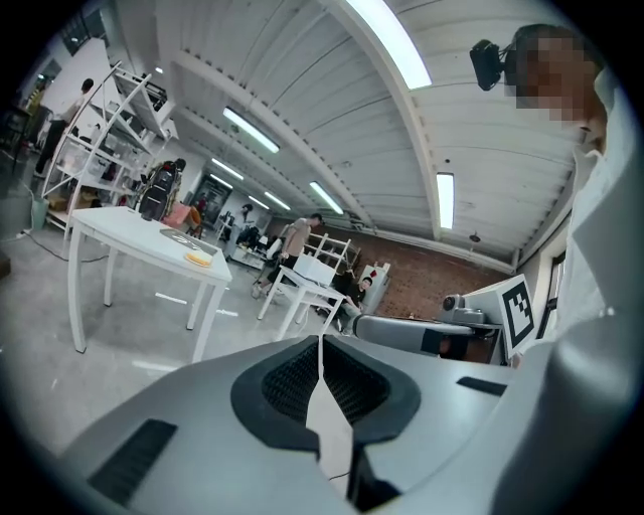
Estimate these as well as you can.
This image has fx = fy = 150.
Q: When you look at this picture and think about how far things are from the camera, which would you say is nearer, point (391, 307) or point (290, 234)?
A: point (290, 234)
Q: Estimate the distance from the camera to point (238, 297). In metres, please.
A: 2.21
Q: If I'm looking through this camera, how far away is point (314, 317) (metres)?
A: 3.02
Q: Nearer to camera: point (256, 279), or point (347, 328)?
A: point (347, 328)
Q: So how far away from us is point (461, 275) in this picture (metres)?
A: 2.65
